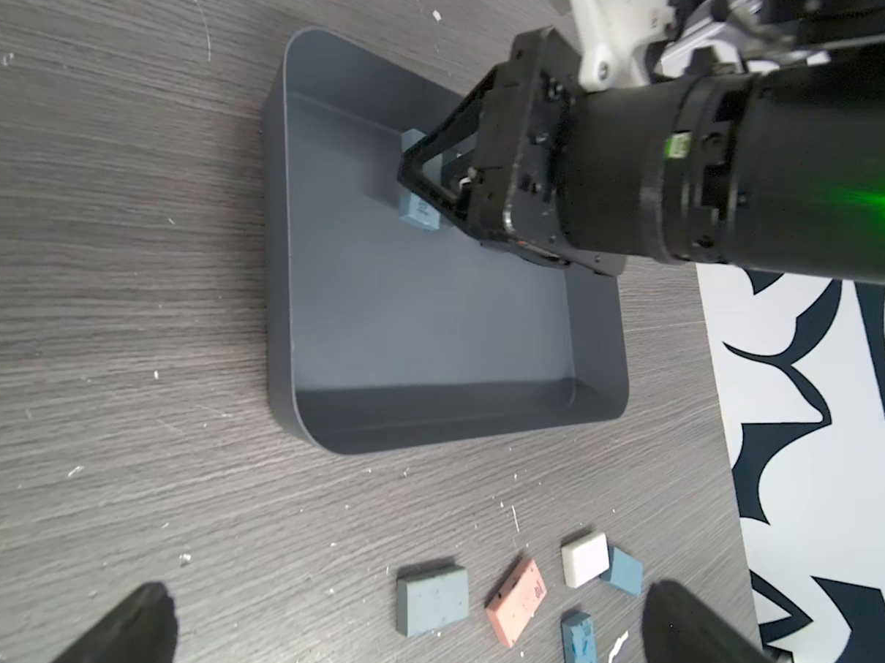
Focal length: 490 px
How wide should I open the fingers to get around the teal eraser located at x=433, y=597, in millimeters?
29mm
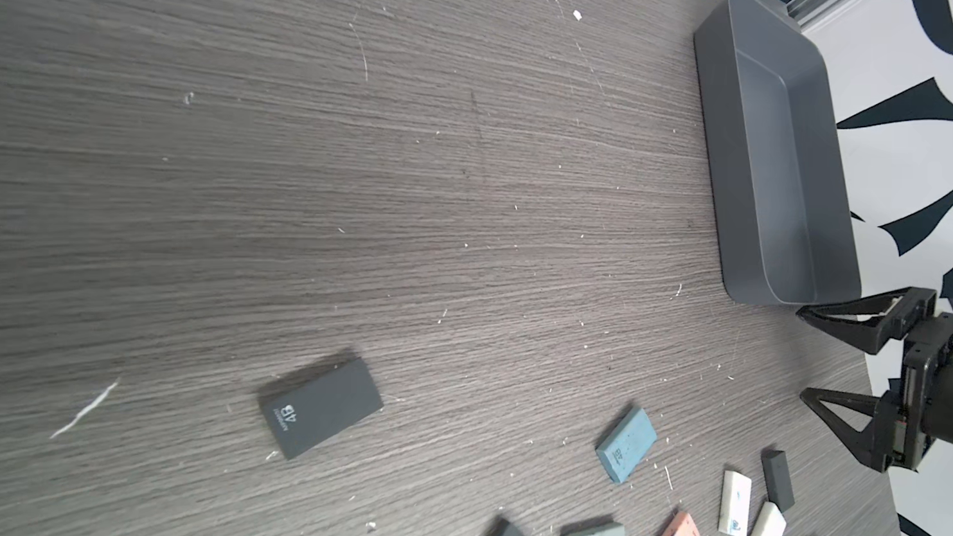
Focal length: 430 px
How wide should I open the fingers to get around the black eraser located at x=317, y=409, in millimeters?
24mm
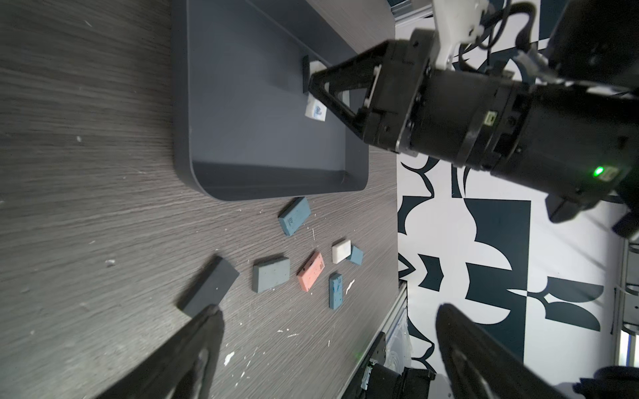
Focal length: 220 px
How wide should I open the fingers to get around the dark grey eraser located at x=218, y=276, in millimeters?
26mm
